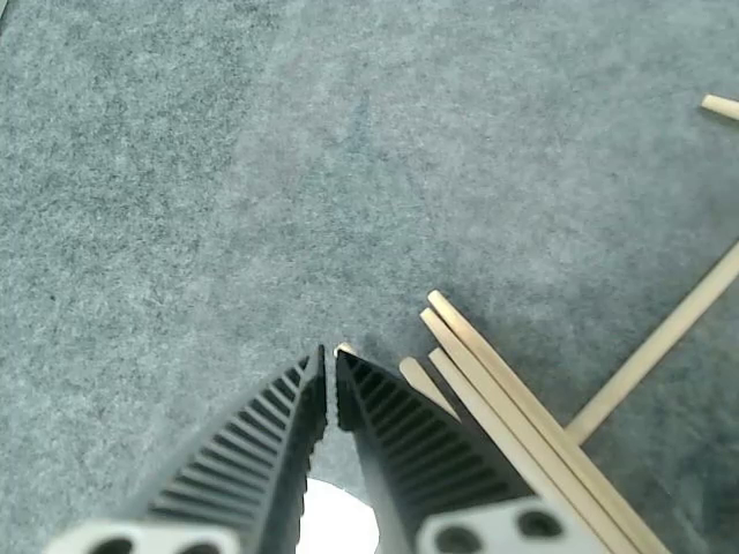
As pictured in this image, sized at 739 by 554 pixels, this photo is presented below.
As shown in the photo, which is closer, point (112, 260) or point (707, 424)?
point (707, 424)

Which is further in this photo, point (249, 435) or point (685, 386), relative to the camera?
point (685, 386)

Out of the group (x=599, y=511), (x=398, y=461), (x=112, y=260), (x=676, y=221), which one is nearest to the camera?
(x=398, y=461)

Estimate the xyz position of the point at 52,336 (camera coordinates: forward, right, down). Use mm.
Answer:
(181, -108, 21)

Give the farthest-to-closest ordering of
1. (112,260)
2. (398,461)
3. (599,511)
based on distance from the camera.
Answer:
(112,260)
(599,511)
(398,461)

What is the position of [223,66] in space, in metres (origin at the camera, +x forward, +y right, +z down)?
(0.184, -0.050, -0.074)

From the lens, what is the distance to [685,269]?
0.143 metres

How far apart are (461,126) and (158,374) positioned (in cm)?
12.5

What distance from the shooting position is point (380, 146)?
167 mm

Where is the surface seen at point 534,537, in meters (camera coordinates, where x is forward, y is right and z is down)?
(0.070, 0.023, 0.035)

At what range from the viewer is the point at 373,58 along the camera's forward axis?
6.80 inches

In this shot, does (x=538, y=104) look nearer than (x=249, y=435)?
No

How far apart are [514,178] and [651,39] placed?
57mm

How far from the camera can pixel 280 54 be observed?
0.591 feet

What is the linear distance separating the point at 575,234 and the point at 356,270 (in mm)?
65

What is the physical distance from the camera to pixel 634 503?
136mm

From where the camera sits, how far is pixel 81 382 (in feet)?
0.578

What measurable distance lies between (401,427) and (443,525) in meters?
0.028

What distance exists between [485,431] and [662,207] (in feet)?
0.261

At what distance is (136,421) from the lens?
0.170 metres

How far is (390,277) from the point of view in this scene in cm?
16.0

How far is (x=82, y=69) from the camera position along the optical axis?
19.7 centimetres

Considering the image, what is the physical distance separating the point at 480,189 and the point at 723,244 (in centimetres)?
6.6
